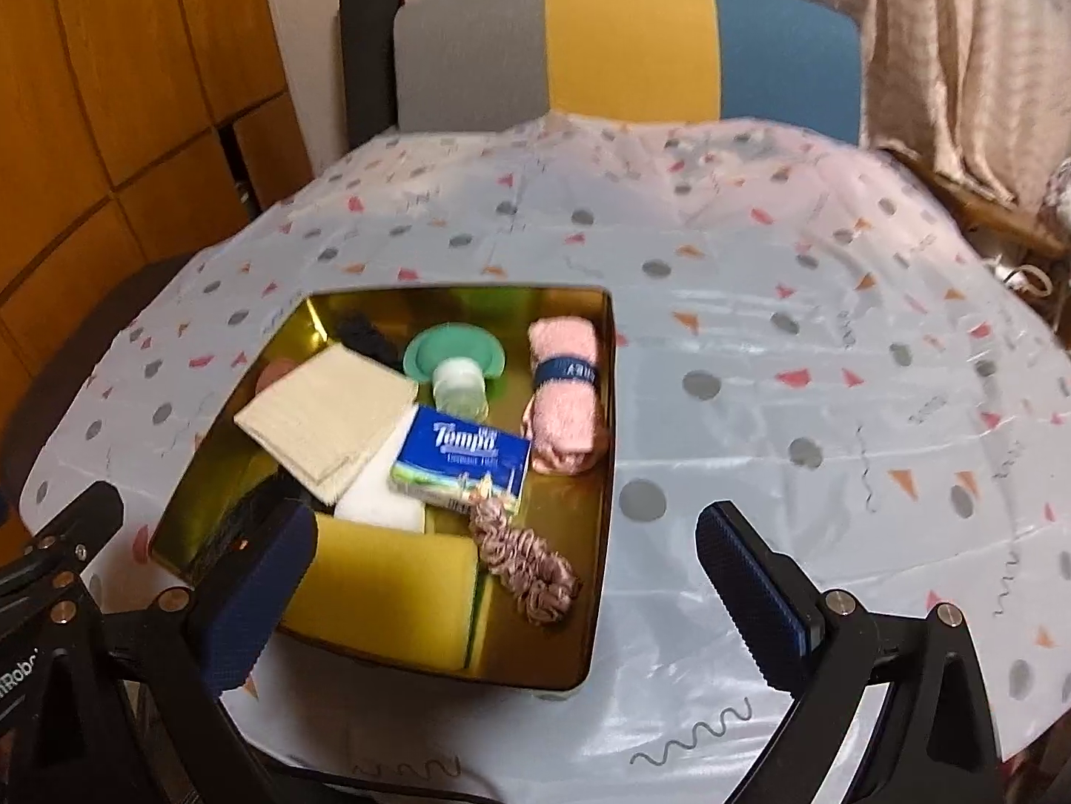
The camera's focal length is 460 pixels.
[request] In the OpenGL convention, where the camera looks down the negative z axis, which object has a z value nearer to zero, the green bottle at (461, 381) or the yellow sponge?
[reply] the yellow sponge
[request] Towing the yellow sponge and the green bottle at (461, 381) away from the lens together, is the green bottle at (461, 381) the trailing one?
[reply] no
